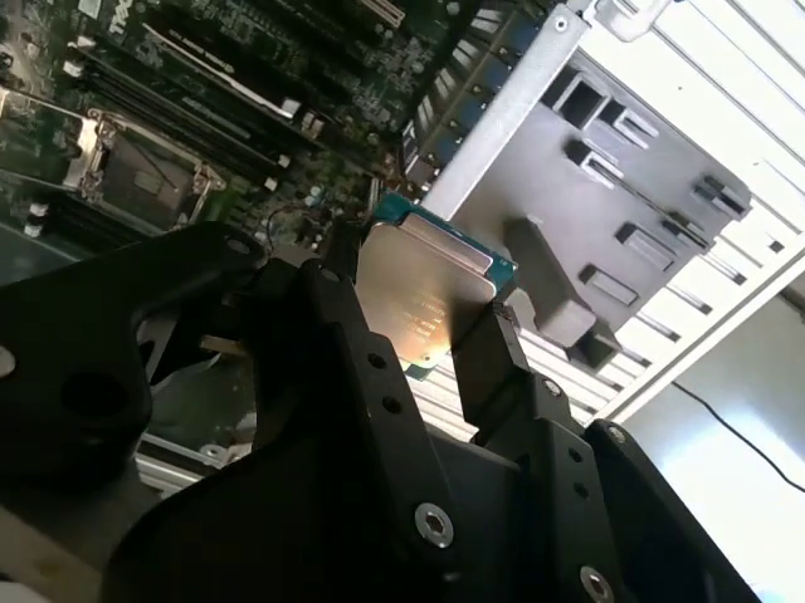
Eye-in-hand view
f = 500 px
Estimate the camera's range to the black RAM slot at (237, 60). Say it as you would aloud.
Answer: Thirteen inches.
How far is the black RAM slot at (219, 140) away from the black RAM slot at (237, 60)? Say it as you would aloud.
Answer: Two inches.
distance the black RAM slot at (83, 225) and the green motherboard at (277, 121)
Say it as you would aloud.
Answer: Seven inches.
